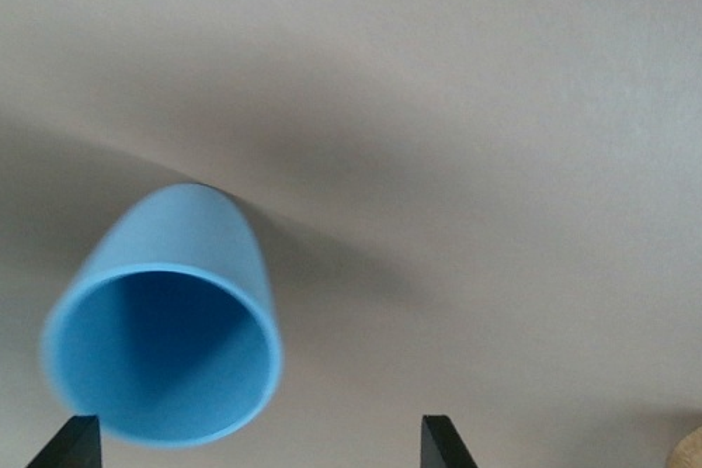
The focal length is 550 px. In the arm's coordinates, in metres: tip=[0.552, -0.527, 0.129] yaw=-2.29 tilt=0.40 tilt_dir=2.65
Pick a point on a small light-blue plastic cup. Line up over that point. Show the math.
Small light-blue plastic cup: pixel (197, 380)
Going straight down, the gripper lands at: (257, 346)
Gap right in the image ≈ -0.026 m
Gap up in the image ≈ -0.028 m
Image right, in the arm's axes = (cos(yaw), sin(yaw)) = (cos(-2.29), sin(-2.29)) = (-0.659, -0.752)
Image up, in the arm's axes = (-sin(yaw), cos(yaw)) = (0.752, -0.659)
Move = gap right * image right + gap up * image up = -0.026 * (-0.659, -0.752) + (-0.028) * (0.752, -0.659) = (-0.004, 0.038) m
Target = tip + move = (0.552, -0.527) + (-0.004, 0.038) = (0.548, -0.489) m
Length of the move = sqrt((-0.004)^2 + 0.038^2) = 0.038 m
Lined up before the move (within 0.02 m)? 0.038 >= 0.02, so no
